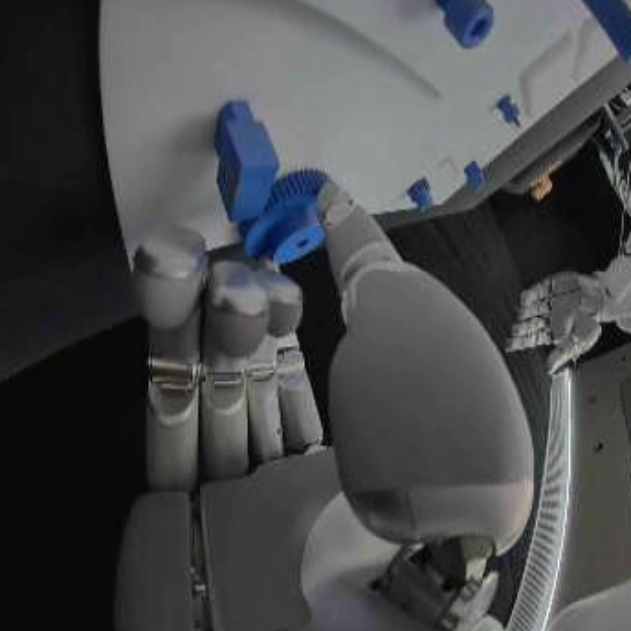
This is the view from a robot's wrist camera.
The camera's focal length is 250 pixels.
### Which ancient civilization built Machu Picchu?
The Inca

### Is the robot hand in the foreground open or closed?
It is partly closed, with its fingers curled in.

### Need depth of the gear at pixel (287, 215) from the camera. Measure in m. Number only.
0.125

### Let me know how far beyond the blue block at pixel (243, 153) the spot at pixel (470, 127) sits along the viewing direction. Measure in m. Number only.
0.093

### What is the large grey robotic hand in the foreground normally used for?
Grasping and handling objects

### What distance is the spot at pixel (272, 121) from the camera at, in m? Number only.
0.080

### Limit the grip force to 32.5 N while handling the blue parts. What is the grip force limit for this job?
32.5 N

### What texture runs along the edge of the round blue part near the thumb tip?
It has a row of narrow ridges, like teeth.

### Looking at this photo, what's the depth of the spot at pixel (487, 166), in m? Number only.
0.295

